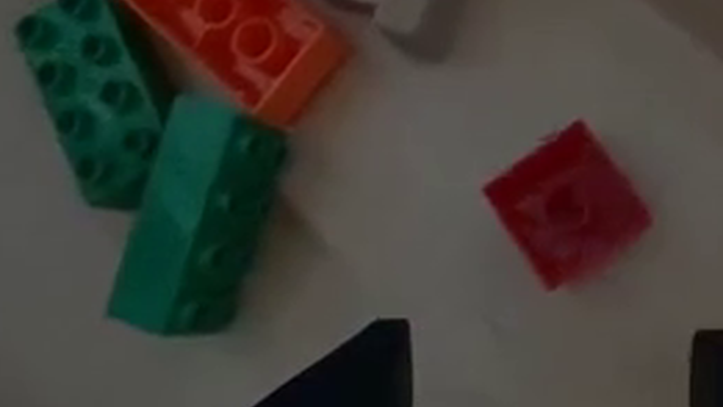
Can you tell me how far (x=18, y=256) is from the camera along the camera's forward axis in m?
0.30

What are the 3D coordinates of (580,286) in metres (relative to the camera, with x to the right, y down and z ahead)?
(0.060, 0.023, 0.241)

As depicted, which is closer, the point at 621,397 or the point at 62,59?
the point at 621,397

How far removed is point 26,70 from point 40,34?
0.03 meters

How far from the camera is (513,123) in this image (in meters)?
0.25

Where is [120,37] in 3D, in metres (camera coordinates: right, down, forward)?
(-0.069, -0.049, 0.275)

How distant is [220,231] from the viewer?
0.26 metres

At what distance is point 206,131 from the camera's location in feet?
0.81

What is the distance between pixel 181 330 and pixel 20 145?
98mm

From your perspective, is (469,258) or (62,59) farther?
(62,59)

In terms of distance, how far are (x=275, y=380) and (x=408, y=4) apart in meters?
0.12

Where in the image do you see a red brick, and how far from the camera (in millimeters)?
(569, 203), 224 millimeters

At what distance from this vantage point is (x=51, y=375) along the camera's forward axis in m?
0.29

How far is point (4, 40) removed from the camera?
12.37 inches

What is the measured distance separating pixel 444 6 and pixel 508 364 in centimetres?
10.1

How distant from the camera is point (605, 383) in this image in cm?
23.6

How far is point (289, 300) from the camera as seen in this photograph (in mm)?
270
